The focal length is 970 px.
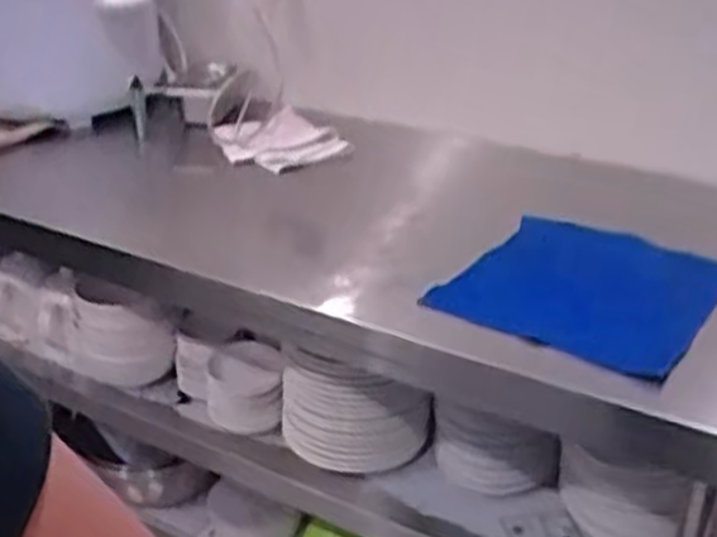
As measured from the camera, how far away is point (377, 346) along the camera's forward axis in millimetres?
1047

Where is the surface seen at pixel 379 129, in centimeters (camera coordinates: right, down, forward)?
(3.8, -25.5, 181.1)

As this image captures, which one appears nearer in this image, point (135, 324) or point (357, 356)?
point (357, 356)

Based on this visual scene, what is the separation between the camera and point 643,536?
3.911 feet

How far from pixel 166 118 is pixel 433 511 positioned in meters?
0.90

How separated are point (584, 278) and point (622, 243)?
57mm

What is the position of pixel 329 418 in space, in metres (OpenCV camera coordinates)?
(-0.039, 0.201, 1.284)

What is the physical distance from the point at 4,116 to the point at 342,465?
88.0 cm

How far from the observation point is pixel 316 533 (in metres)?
1.50

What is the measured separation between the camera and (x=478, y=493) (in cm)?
130.3

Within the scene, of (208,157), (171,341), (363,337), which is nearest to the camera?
(363,337)

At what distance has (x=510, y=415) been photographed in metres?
0.99

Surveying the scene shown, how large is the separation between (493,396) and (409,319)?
0.464ft

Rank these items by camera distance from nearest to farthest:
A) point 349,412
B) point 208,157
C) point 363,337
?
point 363,337, point 349,412, point 208,157

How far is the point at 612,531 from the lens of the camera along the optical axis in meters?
1.23

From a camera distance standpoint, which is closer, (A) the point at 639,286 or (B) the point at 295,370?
(A) the point at 639,286

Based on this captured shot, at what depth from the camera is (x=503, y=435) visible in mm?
1217

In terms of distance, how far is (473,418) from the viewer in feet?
4.01

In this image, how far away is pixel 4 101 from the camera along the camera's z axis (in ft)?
5.49

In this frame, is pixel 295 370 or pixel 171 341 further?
pixel 171 341

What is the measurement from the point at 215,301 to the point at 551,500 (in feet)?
1.66

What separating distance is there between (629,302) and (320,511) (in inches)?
20.13

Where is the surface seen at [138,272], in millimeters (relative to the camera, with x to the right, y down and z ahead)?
(-286, 5, 1248)
